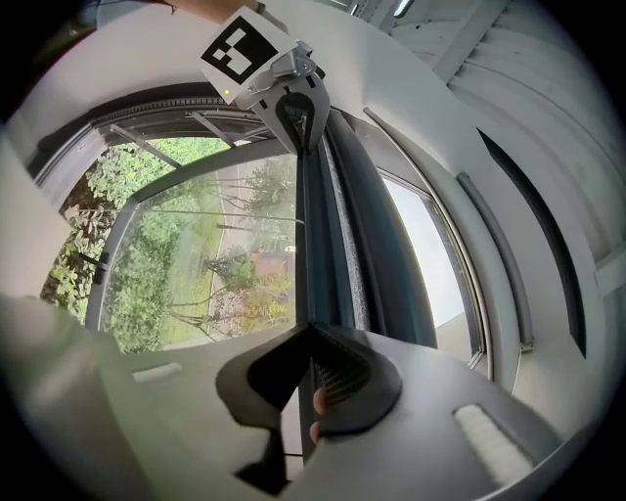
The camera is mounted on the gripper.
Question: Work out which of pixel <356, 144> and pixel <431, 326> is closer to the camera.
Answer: pixel <431, 326>

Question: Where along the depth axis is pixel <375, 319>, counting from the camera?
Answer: 0.118 meters

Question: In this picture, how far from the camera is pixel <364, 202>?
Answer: 0.151 meters

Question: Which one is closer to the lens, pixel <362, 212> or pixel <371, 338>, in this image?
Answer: pixel <371, 338>

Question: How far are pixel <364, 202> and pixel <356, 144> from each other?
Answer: 0.124 meters

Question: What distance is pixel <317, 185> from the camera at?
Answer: 0.159 meters

